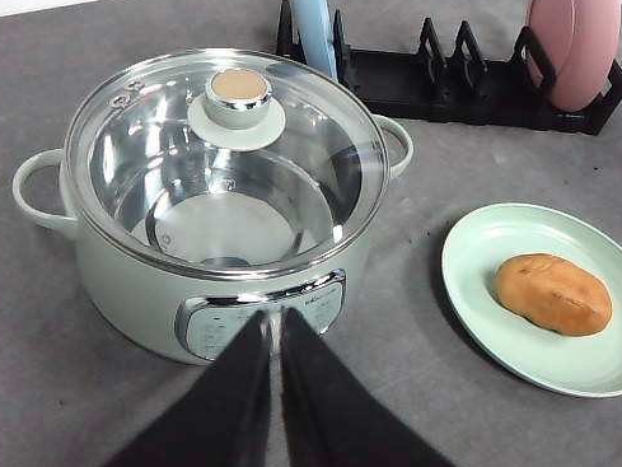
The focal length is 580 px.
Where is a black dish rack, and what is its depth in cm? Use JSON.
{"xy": [433, 87], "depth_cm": 71.2}
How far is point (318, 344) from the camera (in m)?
0.107
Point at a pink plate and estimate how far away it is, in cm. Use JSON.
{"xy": [575, 23], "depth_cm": 61.4}
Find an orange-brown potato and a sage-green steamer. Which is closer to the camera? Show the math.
Orange-brown potato: pixel (553, 292), depth ≈ 49.3 cm
Sage-green steamer: pixel (129, 278), depth ≈ 38.3 cm
Comparison: 38.3 < 49.3
Closer to the camera: sage-green steamer
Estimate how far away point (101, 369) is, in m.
0.453
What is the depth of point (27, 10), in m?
0.777
